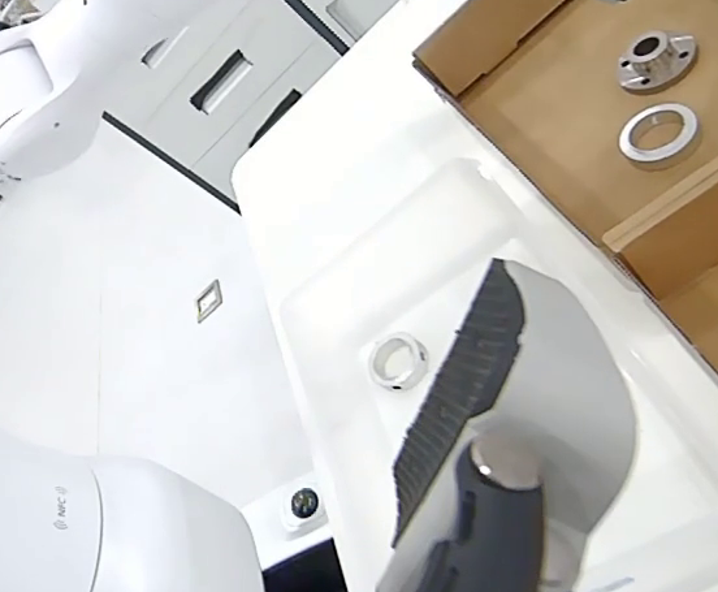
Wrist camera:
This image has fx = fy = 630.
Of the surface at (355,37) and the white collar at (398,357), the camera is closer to the white collar at (398,357).
